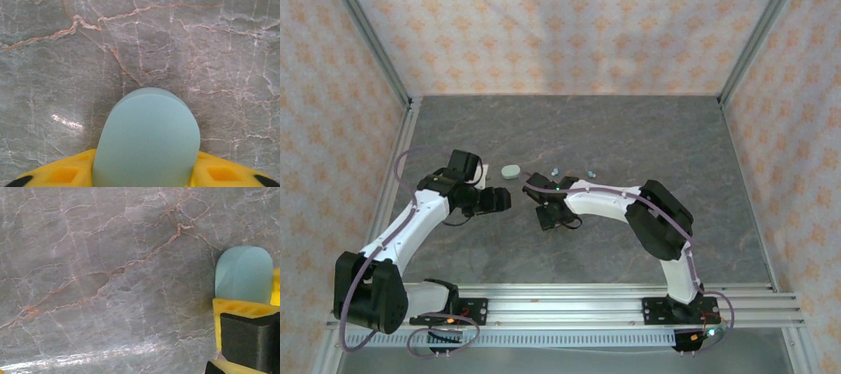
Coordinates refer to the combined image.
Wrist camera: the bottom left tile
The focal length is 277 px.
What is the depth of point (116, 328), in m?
0.202
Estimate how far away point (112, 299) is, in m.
0.198
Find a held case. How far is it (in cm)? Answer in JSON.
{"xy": [243, 275], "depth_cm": 21.2}
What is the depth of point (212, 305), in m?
0.230
